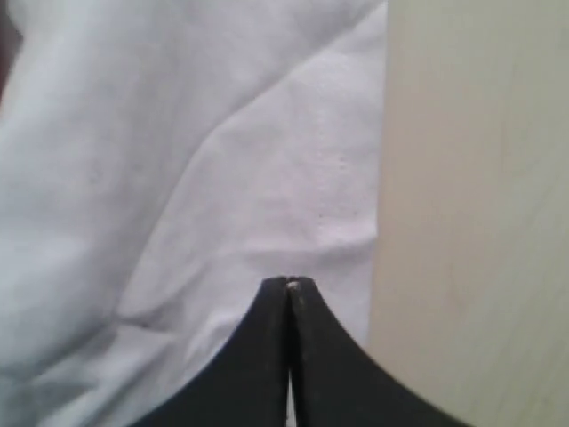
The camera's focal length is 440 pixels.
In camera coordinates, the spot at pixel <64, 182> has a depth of 144 mm.
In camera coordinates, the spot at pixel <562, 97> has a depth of 138 mm.
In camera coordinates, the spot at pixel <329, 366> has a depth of 75 mm.
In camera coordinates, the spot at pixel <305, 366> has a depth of 75 mm.
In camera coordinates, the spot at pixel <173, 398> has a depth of 66 mm.
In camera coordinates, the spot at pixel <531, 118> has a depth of 140 mm.
